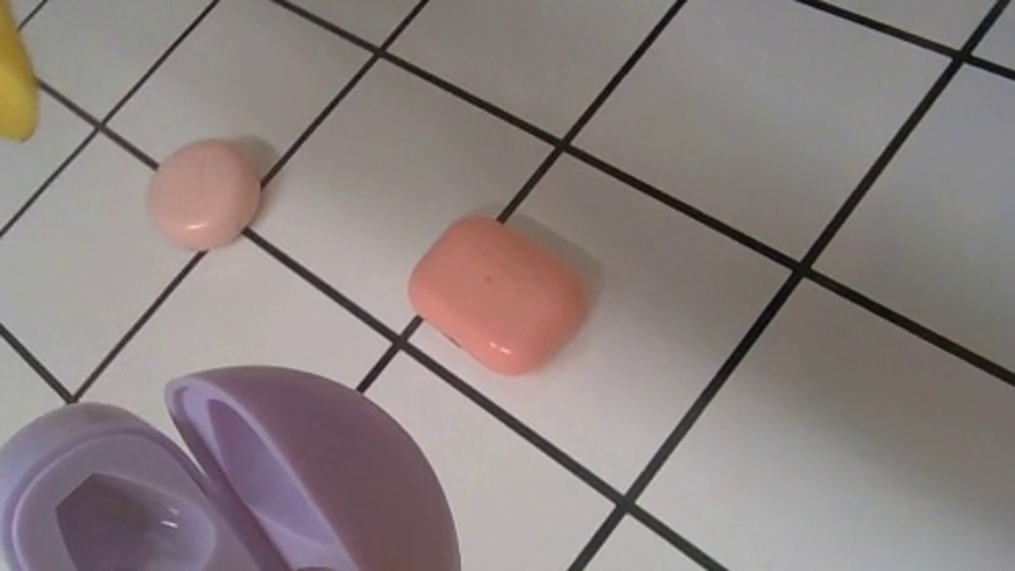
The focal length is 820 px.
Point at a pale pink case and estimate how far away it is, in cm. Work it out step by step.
Pixel: (203, 193)
Endpoints: (169, 236), (239, 149)
Apparent size = √((239 - 169)² + (236 - 149)²) = 112 px
Physical size ≈ 4.6 cm
Depth = focal length · physical size / apparent size = 820 · 4.6 / 112 = 33.7 cm
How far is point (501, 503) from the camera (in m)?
0.27
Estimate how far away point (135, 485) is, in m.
0.08
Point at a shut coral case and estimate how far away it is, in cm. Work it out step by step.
Pixel: (497, 294)
Endpoints: (436, 242), (566, 344)
Apparent size = √((566 - 436)² + (344 - 242)²) = 165 px
Physical size ≈ 5.9 cm
Depth = focal length · physical size / apparent size = 820 · 5.9 / 165 = 29.3 cm
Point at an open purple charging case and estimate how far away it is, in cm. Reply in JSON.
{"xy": [189, 532], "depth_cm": 8.6}
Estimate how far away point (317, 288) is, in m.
0.32
